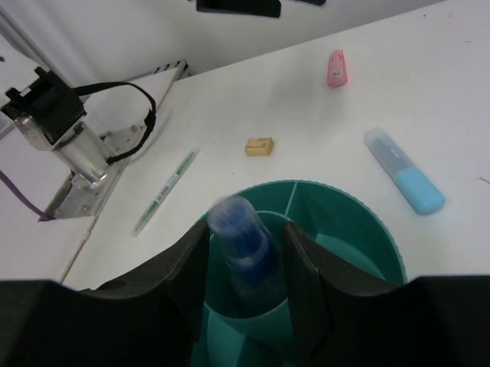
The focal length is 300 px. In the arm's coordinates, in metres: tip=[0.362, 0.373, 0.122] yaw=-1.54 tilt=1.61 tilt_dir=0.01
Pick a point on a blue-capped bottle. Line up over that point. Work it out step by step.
Blue-capped bottle: pixel (250, 251)
Going straight down, the gripper lands at: (244, 230)
Gap right in the image: about 0.003 m
Gap up in the image: about -0.011 m
Image right, in the arm's axes = (cos(yaw), sin(yaw)) = (cos(-1.54), sin(-1.54)) = (0.031, -1.000)
Image up, in the arm's axes = (-sin(yaw), cos(yaw)) = (1.000, 0.031)
Move = gap right * image right + gap up * image up = 0.003 * (0.031, -1.000) + (-0.011) * (1.000, 0.031) = (-0.011, -0.003) m
New position = tip + move = (0.362, 0.373) + (-0.011, -0.003) = (0.351, 0.370) m
Distance to move = sqrt((-0.011)^2 + (-0.003)^2) = 0.011 m
Lined up before the move (within 0.02 m)? 0.011 < 0.02, so yes
